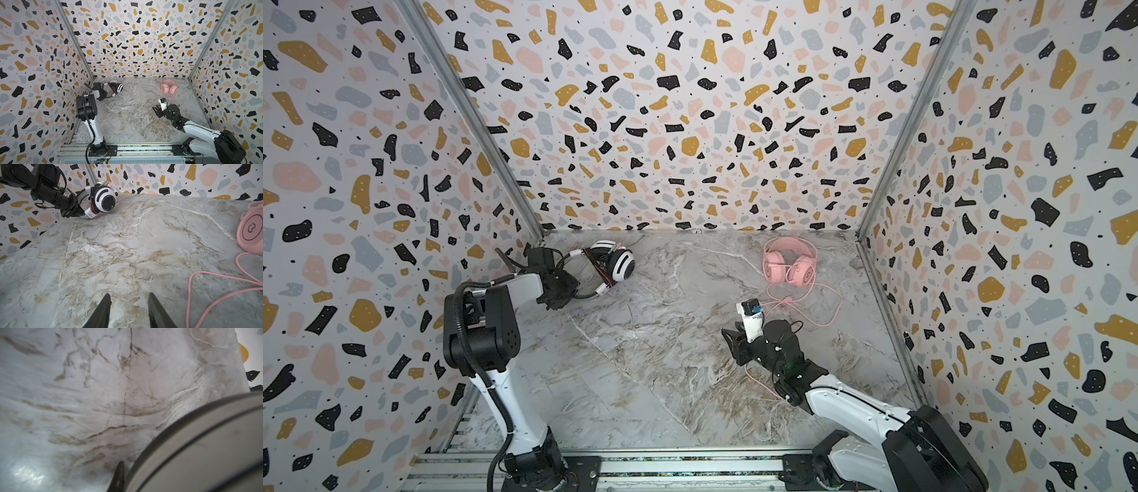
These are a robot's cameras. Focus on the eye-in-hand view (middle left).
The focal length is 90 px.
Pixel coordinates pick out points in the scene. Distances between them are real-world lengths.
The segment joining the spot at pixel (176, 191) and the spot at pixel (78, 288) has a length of 562 mm.
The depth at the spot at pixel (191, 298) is 188 mm.
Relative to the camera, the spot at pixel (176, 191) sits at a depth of 461 mm.
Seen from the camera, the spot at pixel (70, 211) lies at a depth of 426 mm.
